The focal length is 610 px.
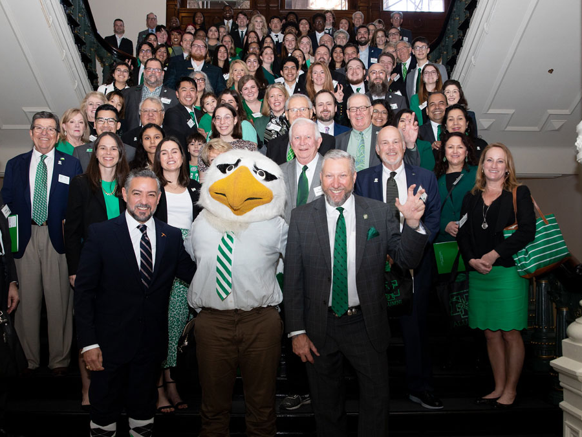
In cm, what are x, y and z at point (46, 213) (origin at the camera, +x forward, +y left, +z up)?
(420, 172, 4)

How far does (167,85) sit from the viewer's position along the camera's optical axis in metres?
7.43

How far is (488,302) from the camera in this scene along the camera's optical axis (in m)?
3.93

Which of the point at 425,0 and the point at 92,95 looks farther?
the point at 425,0

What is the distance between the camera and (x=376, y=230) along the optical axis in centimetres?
315

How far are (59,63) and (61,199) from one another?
4091 mm

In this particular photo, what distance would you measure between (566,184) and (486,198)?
21.5 ft

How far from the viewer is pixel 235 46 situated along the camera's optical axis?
973 centimetres

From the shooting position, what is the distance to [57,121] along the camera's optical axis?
14.4 feet

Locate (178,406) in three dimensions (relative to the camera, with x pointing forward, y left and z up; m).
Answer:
(3.79, 0.71, -1.18)

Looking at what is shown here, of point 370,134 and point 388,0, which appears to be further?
point 388,0

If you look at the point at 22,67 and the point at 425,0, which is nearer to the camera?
the point at 22,67

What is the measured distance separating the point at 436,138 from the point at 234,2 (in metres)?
9.47

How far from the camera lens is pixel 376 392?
307 cm

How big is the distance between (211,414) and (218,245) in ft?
2.82

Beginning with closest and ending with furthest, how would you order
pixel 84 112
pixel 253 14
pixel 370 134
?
1. pixel 370 134
2. pixel 84 112
3. pixel 253 14

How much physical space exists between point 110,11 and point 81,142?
906 cm

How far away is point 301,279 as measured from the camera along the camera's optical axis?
320cm

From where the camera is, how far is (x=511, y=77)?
769cm

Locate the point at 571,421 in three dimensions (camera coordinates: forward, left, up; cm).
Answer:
(325, -147, -106)

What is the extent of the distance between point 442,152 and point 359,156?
27.7 inches

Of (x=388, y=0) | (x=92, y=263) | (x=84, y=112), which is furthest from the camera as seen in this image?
(x=388, y=0)

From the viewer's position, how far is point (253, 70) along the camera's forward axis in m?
7.19
